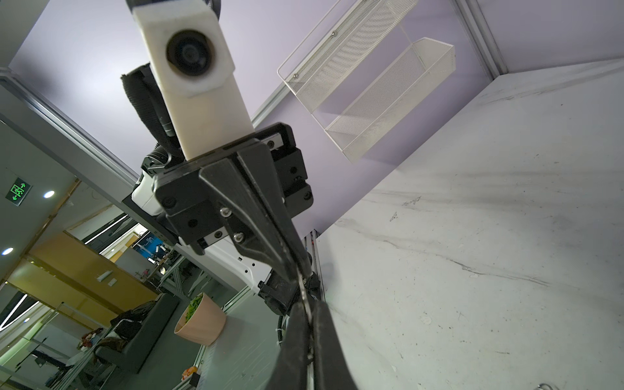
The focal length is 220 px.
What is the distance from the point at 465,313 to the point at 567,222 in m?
0.17

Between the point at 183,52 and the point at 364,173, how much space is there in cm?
66.7

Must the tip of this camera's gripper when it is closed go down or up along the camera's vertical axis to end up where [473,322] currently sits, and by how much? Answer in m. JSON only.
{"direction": "down", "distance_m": 0.114}

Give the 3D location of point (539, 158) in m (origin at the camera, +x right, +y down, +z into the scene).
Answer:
(0.394, -0.048, 0.373)

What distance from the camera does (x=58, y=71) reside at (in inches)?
22.93

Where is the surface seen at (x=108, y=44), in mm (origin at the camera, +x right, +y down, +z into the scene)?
(-521, -353, 570)

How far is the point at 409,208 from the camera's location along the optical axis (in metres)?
0.52

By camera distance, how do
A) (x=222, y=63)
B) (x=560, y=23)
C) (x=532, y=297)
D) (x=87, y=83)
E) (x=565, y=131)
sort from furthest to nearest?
(x=87, y=83) > (x=560, y=23) > (x=565, y=131) > (x=532, y=297) > (x=222, y=63)

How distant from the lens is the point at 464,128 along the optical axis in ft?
1.88

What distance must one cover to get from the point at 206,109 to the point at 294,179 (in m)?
0.08

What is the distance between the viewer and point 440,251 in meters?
0.39

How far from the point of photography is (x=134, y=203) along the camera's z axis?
0.41 metres

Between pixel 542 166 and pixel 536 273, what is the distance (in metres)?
0.19

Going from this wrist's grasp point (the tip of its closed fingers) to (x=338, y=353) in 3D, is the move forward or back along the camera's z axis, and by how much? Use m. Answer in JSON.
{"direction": "back", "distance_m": 0.028}

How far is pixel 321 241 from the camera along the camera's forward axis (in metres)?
0.71

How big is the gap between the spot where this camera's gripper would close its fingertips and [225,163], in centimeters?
8.9

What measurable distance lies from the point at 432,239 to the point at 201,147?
1.398ft

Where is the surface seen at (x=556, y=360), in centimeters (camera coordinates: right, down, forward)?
(24.9, 16.2, 21.9)

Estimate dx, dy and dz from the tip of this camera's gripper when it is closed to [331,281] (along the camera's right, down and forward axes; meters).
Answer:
(0.057, 0.165, 0.447)

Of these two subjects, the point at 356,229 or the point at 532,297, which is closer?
the point at 532,297

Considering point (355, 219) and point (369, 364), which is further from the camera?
point (355, 219)

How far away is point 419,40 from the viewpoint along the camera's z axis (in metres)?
0.57

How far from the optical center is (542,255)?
0.28 m

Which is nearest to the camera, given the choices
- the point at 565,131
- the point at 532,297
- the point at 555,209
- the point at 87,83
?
the point at 532,297

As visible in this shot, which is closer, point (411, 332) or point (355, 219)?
point (411, 332)

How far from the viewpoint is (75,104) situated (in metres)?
0.61

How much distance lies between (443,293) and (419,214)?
18.1 centimetres
